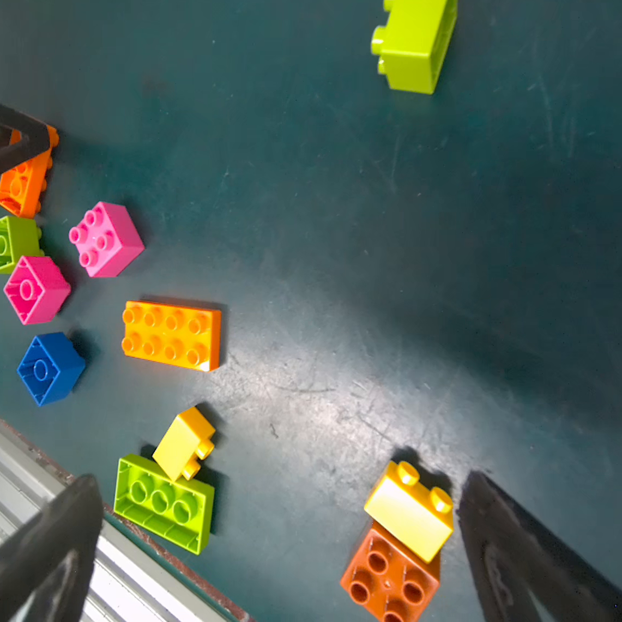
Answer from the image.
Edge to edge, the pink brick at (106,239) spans 3.9 cm.
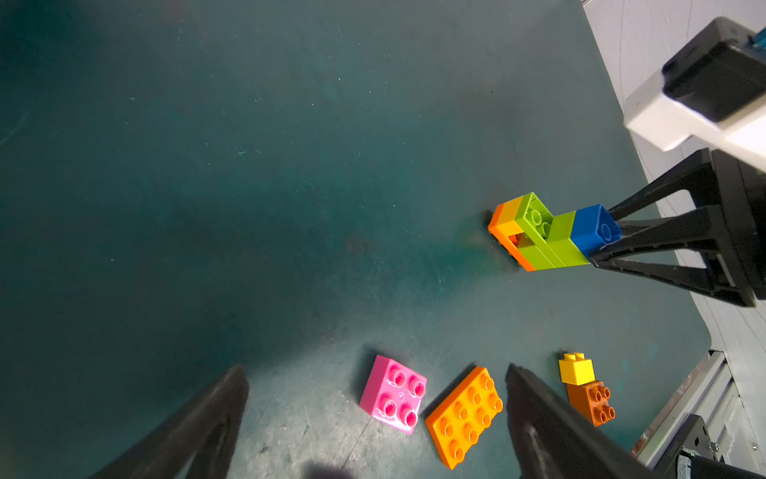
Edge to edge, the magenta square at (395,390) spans 3.5 cm.
